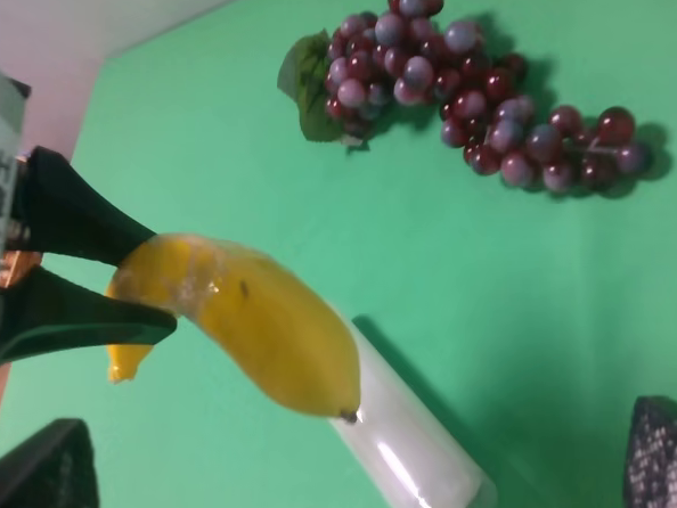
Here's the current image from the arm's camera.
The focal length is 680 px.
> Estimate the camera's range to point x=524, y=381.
About 14.0 inches.
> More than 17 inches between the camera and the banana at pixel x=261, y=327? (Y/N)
N.
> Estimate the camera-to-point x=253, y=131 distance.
About 23.7 inches.
